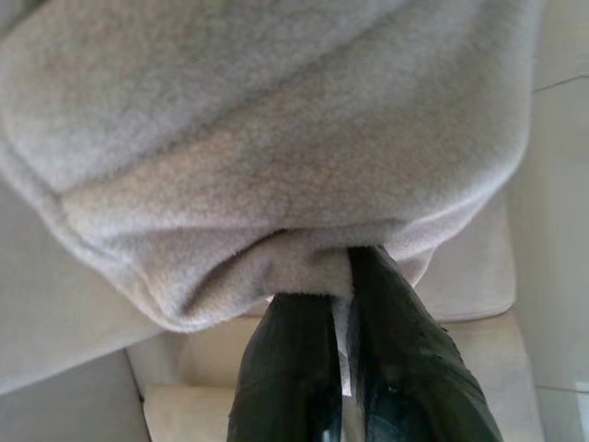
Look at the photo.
From the lens, the point at (408, 218) is about 6.7 cm away.
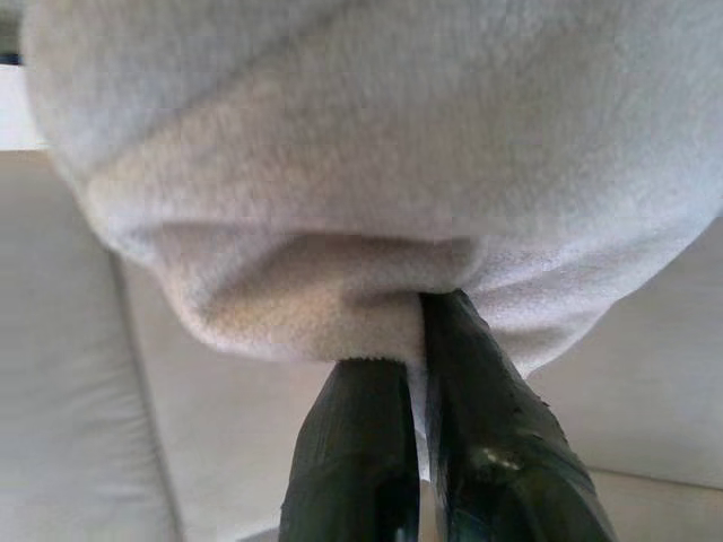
From the lens, the point at (456, 263) is about 7.0 cm away.
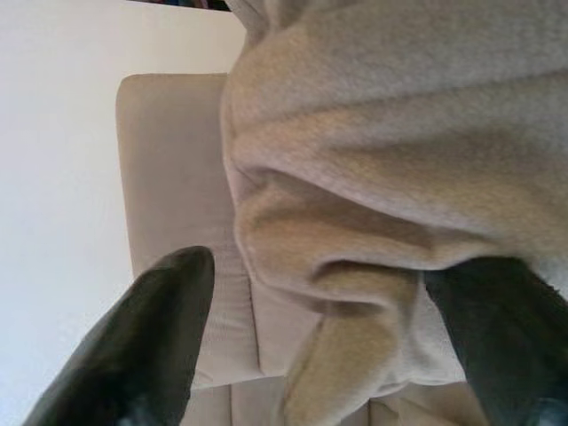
From the lens, the point at (390, 131) is about 7.4 cm away.
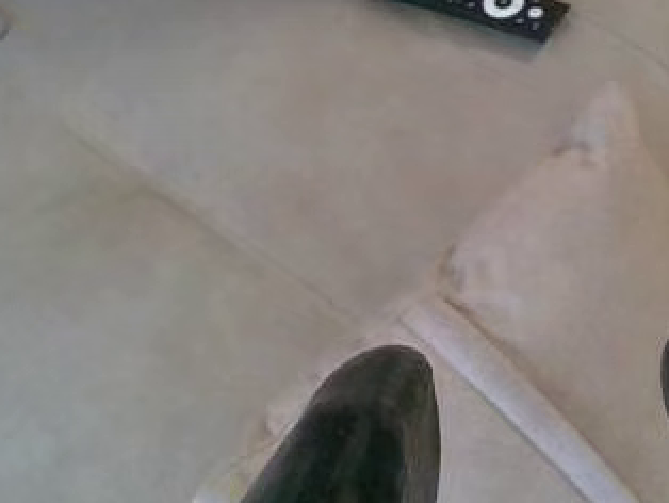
From the lens, the point at (433, 33) is about 65.2 cm away.
